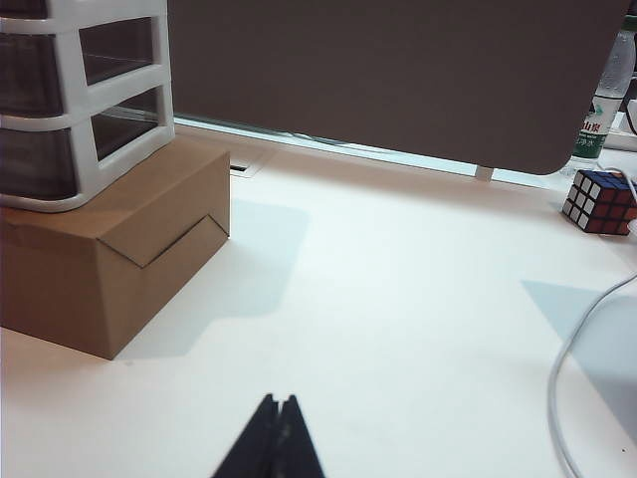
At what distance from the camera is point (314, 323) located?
0.350 meters

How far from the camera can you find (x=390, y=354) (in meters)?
0.331

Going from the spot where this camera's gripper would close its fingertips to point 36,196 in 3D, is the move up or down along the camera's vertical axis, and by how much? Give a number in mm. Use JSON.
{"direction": "up", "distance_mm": 62}

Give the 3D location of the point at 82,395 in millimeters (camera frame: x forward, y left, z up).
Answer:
(271, 144, -94)

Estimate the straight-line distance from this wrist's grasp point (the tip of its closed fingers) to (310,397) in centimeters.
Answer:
20.3

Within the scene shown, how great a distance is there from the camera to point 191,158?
0.371 meters

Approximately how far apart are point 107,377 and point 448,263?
0.313 meters

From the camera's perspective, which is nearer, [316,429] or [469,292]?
[316,429]

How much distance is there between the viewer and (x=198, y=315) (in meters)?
0.343

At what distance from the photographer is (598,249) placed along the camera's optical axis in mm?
512

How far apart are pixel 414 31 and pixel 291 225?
1.001ft

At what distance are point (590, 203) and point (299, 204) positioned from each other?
34.8 centimetres

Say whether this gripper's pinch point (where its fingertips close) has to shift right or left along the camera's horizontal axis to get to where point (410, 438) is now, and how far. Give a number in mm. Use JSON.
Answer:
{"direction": "right", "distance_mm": 60}

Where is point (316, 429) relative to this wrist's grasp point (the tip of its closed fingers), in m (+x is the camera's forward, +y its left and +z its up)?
(0.172, -0.004, -0.076)

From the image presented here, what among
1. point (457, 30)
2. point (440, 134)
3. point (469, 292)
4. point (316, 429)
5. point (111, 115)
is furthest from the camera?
point (440, 134)

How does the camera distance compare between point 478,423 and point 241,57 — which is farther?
point 241,57

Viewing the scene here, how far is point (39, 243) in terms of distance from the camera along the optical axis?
0.265 meters

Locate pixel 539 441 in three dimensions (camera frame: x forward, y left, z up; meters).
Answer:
(0.279, -0.132, -0.125)

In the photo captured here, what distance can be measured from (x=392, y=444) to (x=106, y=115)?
308 millimetres

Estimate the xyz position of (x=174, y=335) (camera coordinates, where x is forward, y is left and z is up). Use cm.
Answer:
(32.2, 10.6, -6.9)

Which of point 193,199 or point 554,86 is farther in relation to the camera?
point 554,86

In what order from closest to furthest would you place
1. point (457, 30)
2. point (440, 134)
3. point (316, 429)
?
point (316, 429) → point (457, 30) → point (440, 134)

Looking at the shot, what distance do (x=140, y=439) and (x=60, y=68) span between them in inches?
8.12

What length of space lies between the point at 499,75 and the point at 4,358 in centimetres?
58.6

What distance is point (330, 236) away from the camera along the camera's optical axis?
0.469 metres

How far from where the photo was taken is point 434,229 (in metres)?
0.509

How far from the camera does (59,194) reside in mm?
275
